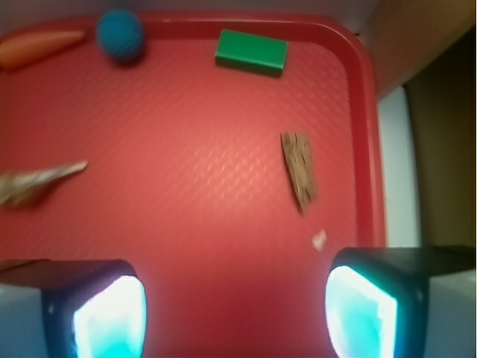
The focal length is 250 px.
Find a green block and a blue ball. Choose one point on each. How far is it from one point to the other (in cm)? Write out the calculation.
Green block: pixel (244, 51), depth ≈ 20.9 cm
Blue ball: pixel (120, 33), depth ≈ 19.6 cm
Offset across the image ≈ 10.4 cm
Depth offset = 20.9 - 19.6 = 1.3 cm
Straight-line distance = √(offset across the image² + depth offset²) = √(10.4² + 1.3²) = 10.5 cm
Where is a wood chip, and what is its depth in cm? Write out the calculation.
Pixel: (295, 143)
Edge pixels: (294, 133), (306, 206)
Apparent span = √((306 - 294)² + (206 - 133)²) = 74 px
Real span ≈ 6.0 cm
Depth = focal length · real span / apparent span = 250 · 6.0 / 74 = 20.3 cm
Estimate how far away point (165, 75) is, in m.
0.221
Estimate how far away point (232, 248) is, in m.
0.198
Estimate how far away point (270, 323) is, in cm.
18.9
